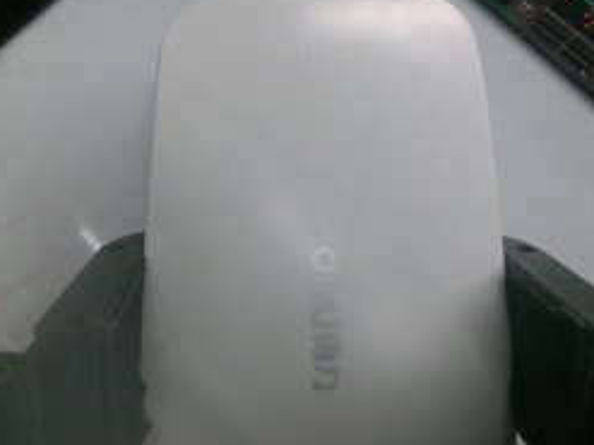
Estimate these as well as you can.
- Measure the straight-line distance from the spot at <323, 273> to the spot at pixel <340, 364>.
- It comes to 15 millimetres.
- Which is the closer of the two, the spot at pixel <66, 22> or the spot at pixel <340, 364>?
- The spot at pixel <340, 364> is closest.
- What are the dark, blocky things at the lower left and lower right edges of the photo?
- They look like the two fingers of a gripper.
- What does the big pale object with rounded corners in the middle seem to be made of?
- It seems to be made of smooth plastic.
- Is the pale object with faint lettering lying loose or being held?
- Being held
